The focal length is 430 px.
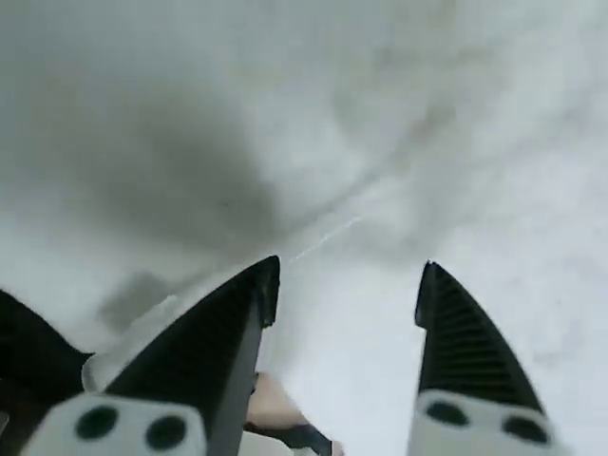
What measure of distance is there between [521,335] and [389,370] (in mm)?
48

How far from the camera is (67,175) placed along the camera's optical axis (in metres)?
0.131

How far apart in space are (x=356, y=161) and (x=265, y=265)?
40mm

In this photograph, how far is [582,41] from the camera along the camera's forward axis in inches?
3.74

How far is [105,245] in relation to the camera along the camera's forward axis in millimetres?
144

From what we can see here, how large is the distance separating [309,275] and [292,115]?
2.11 inches

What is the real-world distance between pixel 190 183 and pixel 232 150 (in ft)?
0.059

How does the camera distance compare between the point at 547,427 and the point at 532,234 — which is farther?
the point at 532,234

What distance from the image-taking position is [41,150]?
12.7cm

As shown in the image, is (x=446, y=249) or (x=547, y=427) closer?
(x=547, y=427)

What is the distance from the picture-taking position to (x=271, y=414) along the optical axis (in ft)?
0.594

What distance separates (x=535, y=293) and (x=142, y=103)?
0.425 feet

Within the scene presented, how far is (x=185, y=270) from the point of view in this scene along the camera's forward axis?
0.147m

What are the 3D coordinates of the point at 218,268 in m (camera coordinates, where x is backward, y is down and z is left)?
(-0.145, 0.014, 0.032)

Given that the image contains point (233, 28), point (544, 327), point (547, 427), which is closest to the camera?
point (547, 427)

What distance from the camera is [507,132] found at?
0.351 ft

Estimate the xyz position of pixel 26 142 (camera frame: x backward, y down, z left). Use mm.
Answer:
(-126, -25, 84)

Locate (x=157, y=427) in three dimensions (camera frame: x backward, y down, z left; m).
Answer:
(-0.074, 0.034, 0.027)

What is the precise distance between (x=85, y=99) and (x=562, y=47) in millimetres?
120

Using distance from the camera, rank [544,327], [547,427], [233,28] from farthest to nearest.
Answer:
[544,327]
[233,28]
[547,427]

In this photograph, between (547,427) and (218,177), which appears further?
(218,177)

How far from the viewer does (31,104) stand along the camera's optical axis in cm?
12.0

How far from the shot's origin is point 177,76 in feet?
0.368
